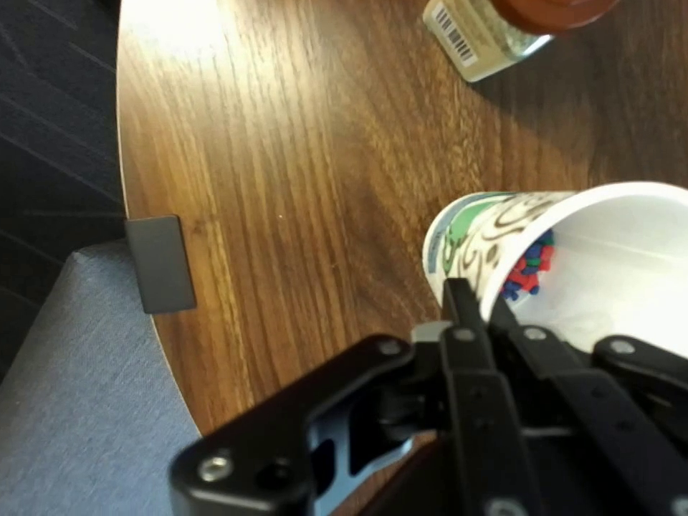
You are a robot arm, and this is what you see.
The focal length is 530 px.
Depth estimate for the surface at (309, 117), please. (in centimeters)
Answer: 26.3 centimeters
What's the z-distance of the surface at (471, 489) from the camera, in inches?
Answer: 2.8 inches
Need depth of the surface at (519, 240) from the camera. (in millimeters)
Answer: 146 millimeters
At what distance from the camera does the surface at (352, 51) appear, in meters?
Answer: 0.257 meters
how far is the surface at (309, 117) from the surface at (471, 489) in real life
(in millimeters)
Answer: 221 millimeters
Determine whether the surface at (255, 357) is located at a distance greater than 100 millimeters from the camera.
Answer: Yes
